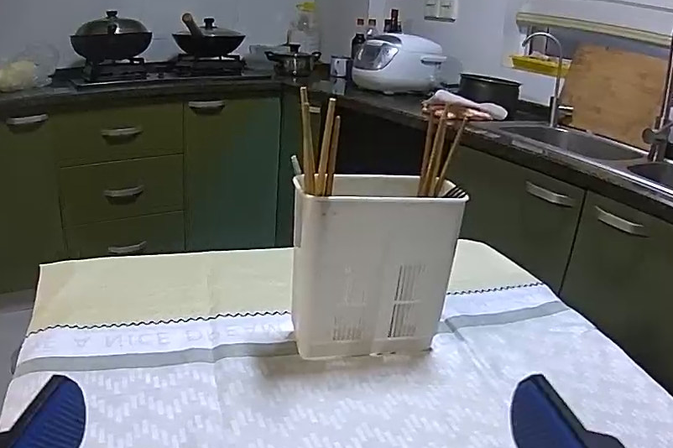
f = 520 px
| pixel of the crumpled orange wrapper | Not in frame |
